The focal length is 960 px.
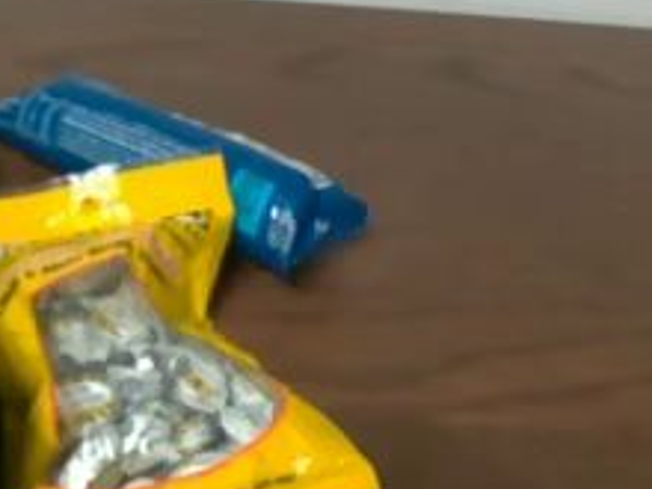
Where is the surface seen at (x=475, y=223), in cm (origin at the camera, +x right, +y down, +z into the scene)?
(6.7, -1.0, 42.7)

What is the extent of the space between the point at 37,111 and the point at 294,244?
0.141m

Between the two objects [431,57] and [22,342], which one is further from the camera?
[431,57]

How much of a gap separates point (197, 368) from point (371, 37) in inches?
12.91

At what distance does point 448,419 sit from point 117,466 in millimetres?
120

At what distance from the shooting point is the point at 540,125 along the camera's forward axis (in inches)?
19.72

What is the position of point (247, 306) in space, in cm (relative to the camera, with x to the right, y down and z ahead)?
(-3.0, 2.4, 37.2)

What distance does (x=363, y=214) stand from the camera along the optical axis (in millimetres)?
394

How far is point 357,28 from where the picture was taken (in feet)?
1.901

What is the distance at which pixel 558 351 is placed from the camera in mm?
364

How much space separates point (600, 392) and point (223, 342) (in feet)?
0.449

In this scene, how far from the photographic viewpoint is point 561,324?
37.5 centimetres

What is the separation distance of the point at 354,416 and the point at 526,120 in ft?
0.772

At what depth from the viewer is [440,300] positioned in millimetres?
382

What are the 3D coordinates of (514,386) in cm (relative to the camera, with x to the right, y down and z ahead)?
(6.8, 5.1, 34.7)

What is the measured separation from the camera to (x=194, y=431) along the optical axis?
0.279 m

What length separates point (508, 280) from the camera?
15.57 inches

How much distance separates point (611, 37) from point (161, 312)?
39.9 cm

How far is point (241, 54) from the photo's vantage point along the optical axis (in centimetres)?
54.2
